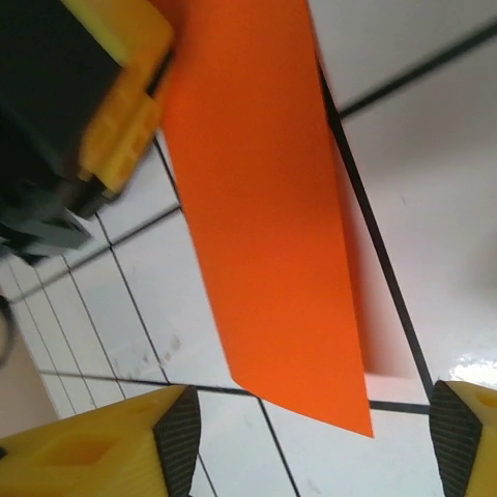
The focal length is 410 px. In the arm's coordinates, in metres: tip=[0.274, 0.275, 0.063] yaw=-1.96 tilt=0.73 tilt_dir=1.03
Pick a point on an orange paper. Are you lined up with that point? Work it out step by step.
Orange paper: pixel (245, 123)
Where the gripper would land, going straight down: (421, 317)
Gap right in the picture ≈ -0.071 m
Gap up in the picture ≈ 0.057 m
Picture right, in the arm's axes = (cos(yaw), sin(yaw)) = (cos(-1.96), sin(-1.96)) = (-0.379, -0.925)
Picture up, in the arm's axes = (-sin(yaw), cos(yaw)) = (0.925, -0.379)
Move = gap right × picture right + gap up × picture up = -0.071 × (-0.379, -0.925) + 0.057 × (0.925, -0.379) = (0.080, 0.044) m
Target = tip + move = (0.274, 0.275) + (0.080, 0.044) = (0.354, 0.319) m
Distance to move = √(0.080² + 0.044²) = 0.091 m
Lined up (within 0.02 m)? 0.091 ≥ 0.02, so no
